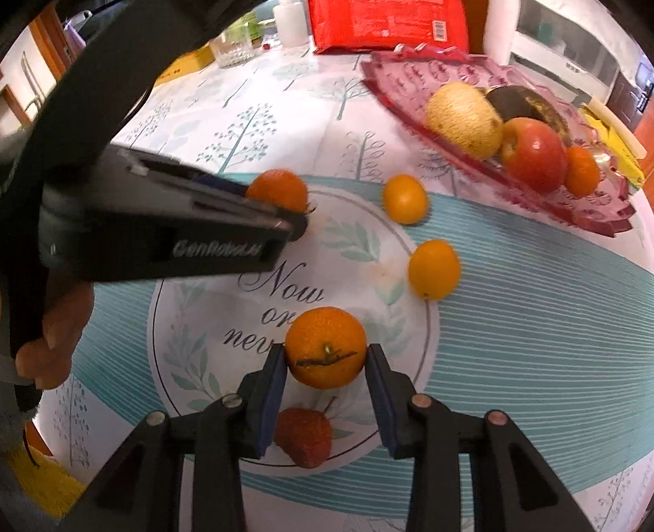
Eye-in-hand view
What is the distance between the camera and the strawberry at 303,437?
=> 103 mm.
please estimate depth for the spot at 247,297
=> It's roughly 166 mm from the lens.
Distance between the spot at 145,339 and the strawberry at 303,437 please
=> About 141 mm apart.
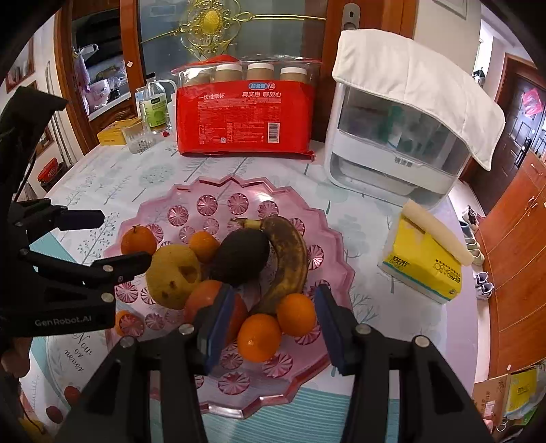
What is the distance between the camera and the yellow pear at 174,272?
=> 189 mm.
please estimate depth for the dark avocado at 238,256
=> It's roughly 220 mm from the lens.
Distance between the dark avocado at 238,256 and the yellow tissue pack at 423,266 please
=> About 234 mm apart.
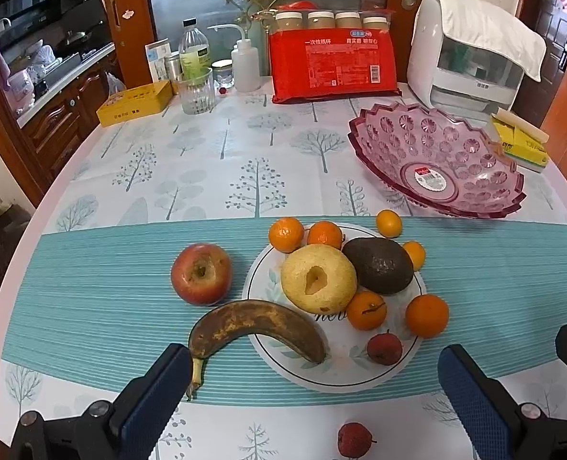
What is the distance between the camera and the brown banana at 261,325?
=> 265 mm.
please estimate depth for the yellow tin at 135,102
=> It's roughly 592 mm from the lens.
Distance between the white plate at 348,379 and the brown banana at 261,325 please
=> About 98 mm apart.
